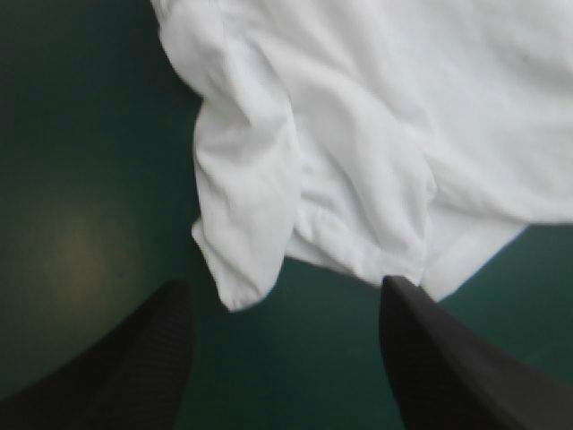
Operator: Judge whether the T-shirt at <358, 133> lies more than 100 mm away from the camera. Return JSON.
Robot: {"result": true}
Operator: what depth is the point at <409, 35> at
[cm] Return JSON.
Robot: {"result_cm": 24.5}
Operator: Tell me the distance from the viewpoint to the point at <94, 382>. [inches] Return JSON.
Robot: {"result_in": 2.8}
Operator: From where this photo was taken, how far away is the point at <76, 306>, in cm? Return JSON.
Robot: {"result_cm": 23.3}
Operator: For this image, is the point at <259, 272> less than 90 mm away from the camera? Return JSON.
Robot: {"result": false}
